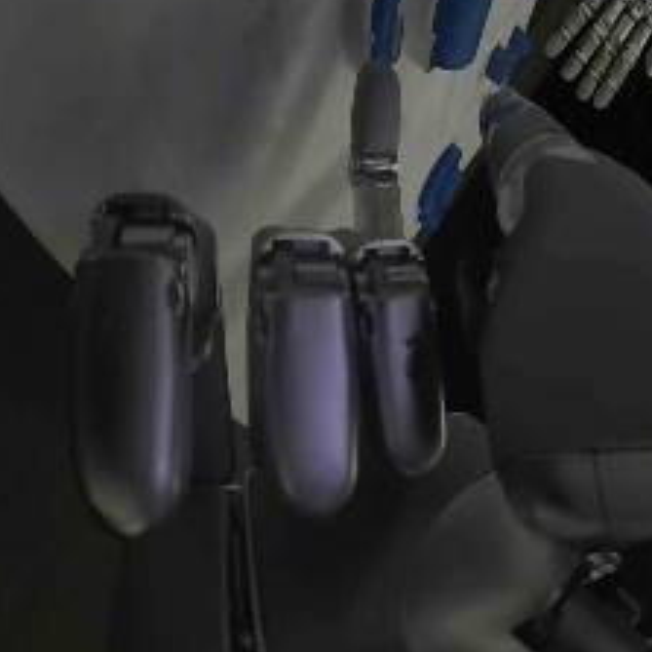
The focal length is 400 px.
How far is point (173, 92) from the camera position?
0.091 m

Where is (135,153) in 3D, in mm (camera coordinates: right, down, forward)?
(-50, -31, 94)

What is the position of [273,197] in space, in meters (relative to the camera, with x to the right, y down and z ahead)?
(-0.022, -0.040, 0.156)

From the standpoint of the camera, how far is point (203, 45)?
0.088 meters

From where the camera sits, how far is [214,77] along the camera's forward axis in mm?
97

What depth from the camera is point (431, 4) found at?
12.4 cm

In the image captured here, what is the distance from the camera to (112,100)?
8.0 cm

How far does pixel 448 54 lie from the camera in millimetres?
137

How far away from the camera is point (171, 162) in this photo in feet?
0.344

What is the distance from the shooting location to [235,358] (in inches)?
8.90

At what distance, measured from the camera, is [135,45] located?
0.075 metres

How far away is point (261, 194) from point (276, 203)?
13 mm

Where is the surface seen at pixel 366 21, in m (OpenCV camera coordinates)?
(0.011, -0.088, 0.125)

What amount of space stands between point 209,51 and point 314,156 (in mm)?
75
